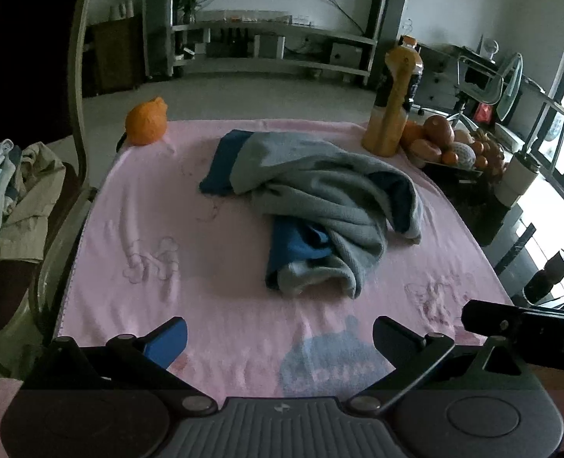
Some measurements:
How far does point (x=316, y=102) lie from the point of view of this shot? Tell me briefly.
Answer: From where the picture was taken, point (x=316, y=102) is about 1.852 m away.
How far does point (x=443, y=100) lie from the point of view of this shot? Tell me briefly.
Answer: From where the picture was taken, point (x=443, y=100) is about 2.031 m away.
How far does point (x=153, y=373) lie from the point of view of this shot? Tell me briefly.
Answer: From where the picture was taken, point (x=153, y=373) is about 0.068 m away.
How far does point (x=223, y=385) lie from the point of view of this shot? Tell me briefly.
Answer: From where the picture was taken, point (x=223, y=385) is about 0.255 m away.
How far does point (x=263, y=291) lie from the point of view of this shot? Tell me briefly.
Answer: From where the picture was taken, point (x=263, y=291) is about 0.344 m away.
